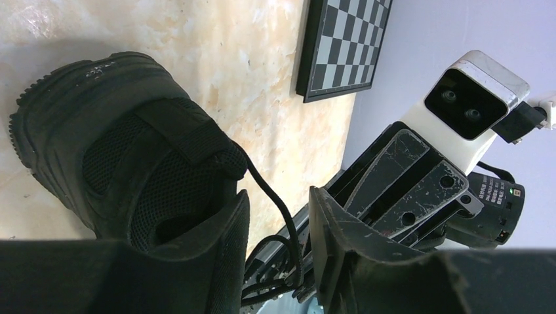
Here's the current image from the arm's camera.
Moving forward 800 mm along where it's aimed, does the hand stay short of the checkerboard at (354, 19)? Answer yes or no. Answer: No
How far is the checkerboard at (354, 19) displaced sideways from the gripper fingers? Answer: 109 mm right
